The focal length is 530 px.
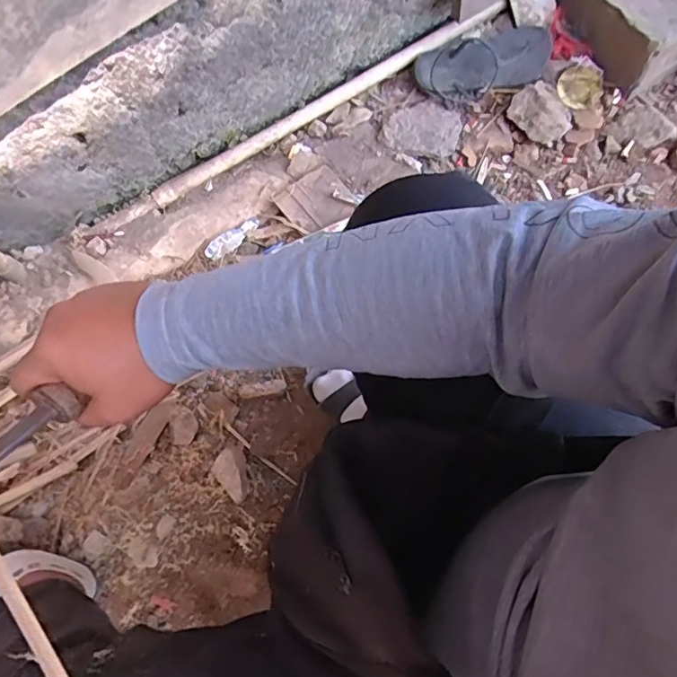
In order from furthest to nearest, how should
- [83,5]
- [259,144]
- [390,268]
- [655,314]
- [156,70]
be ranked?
1. [259,144]
2. [156,70]
3. [83,5]
4. [390,268]
5. [655,314]

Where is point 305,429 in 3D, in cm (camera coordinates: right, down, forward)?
(-4.8, 13.6, 79.2)

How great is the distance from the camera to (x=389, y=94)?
36.83 inches

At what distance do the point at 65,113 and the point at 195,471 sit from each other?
516 millimetres

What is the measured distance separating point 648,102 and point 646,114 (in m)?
0.044

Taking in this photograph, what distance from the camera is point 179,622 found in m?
0.712

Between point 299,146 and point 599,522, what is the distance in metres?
0.782

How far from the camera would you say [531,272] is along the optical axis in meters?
0.293

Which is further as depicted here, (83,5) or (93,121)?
(93,121)

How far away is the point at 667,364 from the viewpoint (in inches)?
9.73

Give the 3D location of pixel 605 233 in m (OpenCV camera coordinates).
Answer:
(0.142, -0.055, 0.279)

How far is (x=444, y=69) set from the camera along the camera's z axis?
35.87 inches

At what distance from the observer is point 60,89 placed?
68.5 centimetres

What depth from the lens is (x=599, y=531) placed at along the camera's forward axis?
0.271 metres

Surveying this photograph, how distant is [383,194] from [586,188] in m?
0.619

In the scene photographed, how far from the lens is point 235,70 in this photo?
30.83 inches

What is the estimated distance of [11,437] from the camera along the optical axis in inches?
13.17

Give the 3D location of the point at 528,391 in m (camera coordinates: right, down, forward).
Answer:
(0.123, 0.035, 0.340)

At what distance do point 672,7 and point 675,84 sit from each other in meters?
0.128

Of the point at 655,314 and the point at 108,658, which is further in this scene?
the point at 108,658

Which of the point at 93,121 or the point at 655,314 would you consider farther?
the point at 93,121

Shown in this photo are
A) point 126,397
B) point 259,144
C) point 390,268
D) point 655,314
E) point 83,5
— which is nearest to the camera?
point 655,314

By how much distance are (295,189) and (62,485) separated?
568 millimetres
